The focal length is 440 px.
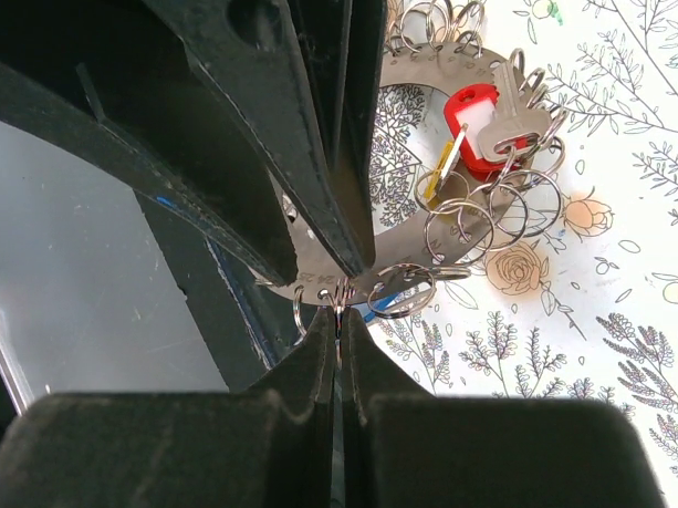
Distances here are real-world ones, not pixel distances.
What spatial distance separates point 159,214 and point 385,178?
0.202 metres

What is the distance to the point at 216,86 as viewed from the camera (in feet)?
0.253

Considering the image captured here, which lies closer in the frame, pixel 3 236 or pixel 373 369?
pixel 373 369

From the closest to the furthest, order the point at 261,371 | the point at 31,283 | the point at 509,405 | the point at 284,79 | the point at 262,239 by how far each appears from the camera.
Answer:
1. the point at 509,405
2. the point at 284,79
3. the point at 262,239
4. the point at 261,371
5. the point at 31,283

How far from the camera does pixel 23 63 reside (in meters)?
0.074

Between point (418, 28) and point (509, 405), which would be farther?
point (418, 28)

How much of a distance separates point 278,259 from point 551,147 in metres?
0.136

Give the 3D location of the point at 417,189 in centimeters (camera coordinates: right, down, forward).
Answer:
(4.0, -3.3, 22.5)

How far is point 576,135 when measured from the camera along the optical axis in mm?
185

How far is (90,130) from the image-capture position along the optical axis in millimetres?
87

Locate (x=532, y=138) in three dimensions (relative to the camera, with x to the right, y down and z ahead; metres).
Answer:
(0.065, -0.039, 0.146)

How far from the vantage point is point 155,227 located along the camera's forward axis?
35.5 centimetres

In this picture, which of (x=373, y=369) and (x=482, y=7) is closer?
(x=373, y=369)

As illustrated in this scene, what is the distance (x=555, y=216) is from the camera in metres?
0.193

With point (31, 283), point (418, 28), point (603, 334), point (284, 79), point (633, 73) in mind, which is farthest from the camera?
point (31, 283)

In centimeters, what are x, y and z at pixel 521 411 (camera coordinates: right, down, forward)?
(1.4, 1.2, 3.3)

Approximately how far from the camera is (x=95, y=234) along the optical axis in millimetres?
408

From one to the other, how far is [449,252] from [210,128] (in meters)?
0.086

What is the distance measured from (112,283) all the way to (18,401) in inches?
14.01

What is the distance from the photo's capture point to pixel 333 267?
166mm

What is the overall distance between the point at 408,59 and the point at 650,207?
0.120 meters

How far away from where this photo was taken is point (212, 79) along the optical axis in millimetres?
76

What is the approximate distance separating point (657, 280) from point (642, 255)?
1.2 cm
